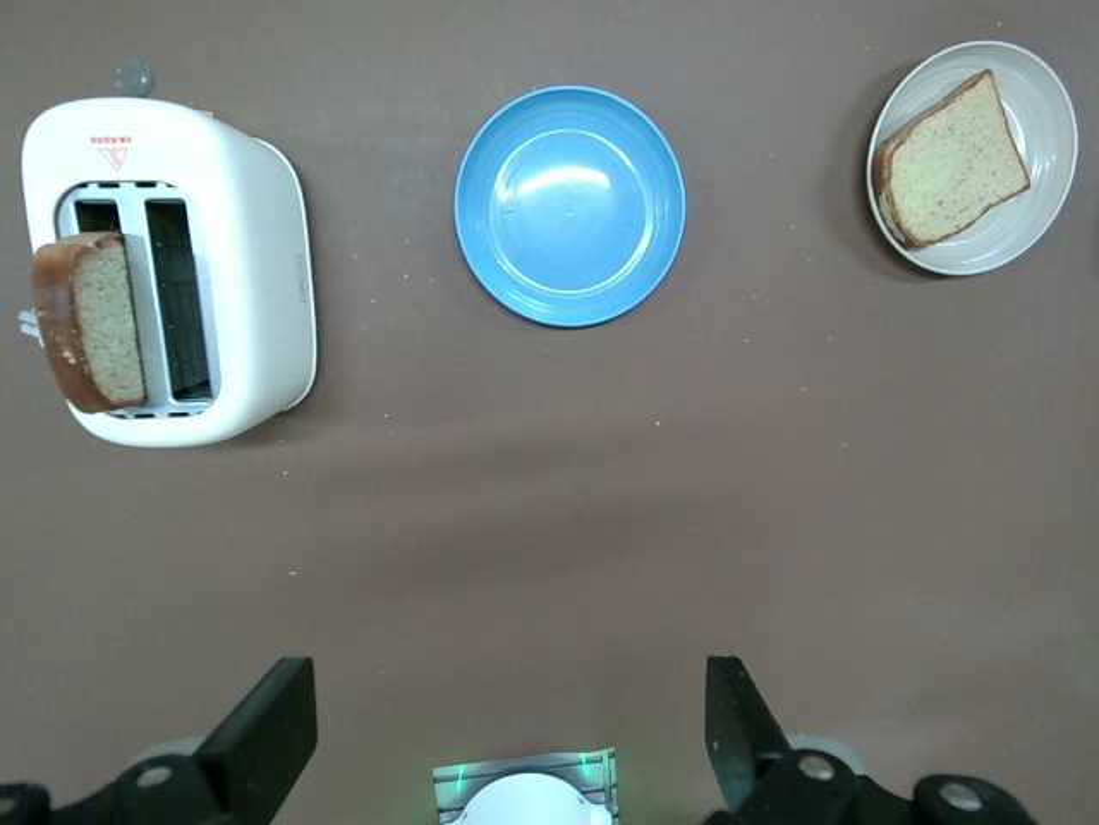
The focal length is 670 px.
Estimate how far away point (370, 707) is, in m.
0.681
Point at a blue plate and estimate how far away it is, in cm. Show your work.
Pixel: (570, 201)
Endpoints: (570, 86), (570, 325)
Size in the image = 325 − 86 = 239 px
True size ≈ 19.8 cm
Distance = focal length × true size / size in the image = 670 × 19.8 / 239 = 55.5 cm
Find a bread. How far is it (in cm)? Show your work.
Pixel: (948, 167)
Endpoints: (880, 209), (1009, 126)
Size in the image = √((1009 − 880)² + (209 − 126)²) = 153 px
True size ≈ 12.8 cm
Distance = focal length × true size / size in the image = 670 × 12.8 / 153 = 56.1 cm
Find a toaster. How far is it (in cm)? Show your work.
Pixel: (203, 201)
Endpoints: (153, 100), (191, 444)
Size in the image = √((191 − 153)² + (444 − 100)²) = 346 px
True size ≈ 21.6 cm
Distance = focal length × true size / size in the image = 670 × 21.6 / 346 = 41.8 cm
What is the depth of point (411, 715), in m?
0.688
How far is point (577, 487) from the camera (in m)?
0.650
